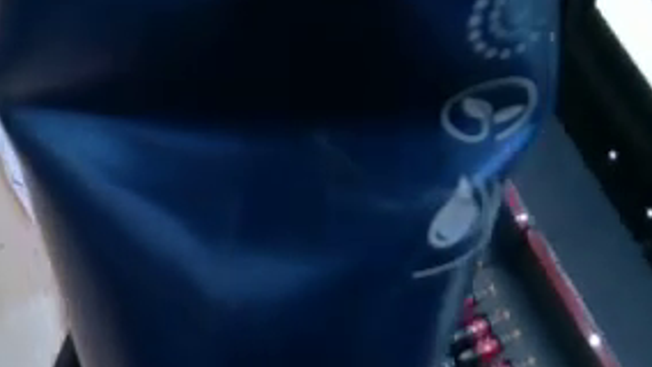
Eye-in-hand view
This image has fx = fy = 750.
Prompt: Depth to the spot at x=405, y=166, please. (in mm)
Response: 53 mm

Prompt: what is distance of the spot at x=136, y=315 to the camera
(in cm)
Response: 5.5 cm

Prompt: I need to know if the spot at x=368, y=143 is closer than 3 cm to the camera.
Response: No

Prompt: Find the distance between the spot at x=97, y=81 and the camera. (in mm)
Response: 51 mm

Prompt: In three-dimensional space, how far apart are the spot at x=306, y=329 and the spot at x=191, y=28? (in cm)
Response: 2.2 cm

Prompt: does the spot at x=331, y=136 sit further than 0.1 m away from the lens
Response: No

